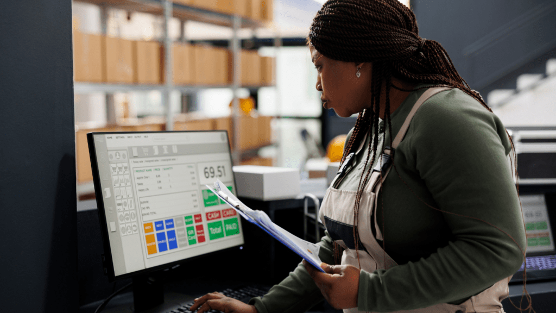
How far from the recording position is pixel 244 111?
4926 mm

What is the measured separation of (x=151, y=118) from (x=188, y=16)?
1062 millimetres

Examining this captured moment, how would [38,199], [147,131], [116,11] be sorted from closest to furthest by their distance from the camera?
1. [38,199]
2. [147,131]
3. [116,11]

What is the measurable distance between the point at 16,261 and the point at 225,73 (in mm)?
3623

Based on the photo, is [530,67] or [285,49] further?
[285,49]

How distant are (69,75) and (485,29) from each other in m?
4.06

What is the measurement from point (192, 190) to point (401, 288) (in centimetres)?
63

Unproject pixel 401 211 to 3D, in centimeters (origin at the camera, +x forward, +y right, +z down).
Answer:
(85, 23, 10)

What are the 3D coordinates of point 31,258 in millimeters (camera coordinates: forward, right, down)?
(944, -512, 212)

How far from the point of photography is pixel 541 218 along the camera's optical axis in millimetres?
1718

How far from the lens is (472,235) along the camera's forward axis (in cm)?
76

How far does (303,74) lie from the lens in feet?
24.3

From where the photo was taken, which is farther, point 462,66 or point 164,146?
point 462,66

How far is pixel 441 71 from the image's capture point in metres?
0.94

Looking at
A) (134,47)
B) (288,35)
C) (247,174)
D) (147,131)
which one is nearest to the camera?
(147,131)

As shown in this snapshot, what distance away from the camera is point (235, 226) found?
1.32 m

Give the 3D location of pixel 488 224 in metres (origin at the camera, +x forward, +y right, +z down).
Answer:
(0.74, 0.34, 0.11)

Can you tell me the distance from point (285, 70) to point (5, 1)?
266 inches

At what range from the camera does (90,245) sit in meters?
1.24

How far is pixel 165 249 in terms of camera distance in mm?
1121

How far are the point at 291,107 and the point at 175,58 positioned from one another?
13.3ft

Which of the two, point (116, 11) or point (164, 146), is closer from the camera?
point (164, 146)

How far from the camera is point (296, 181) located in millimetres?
1465
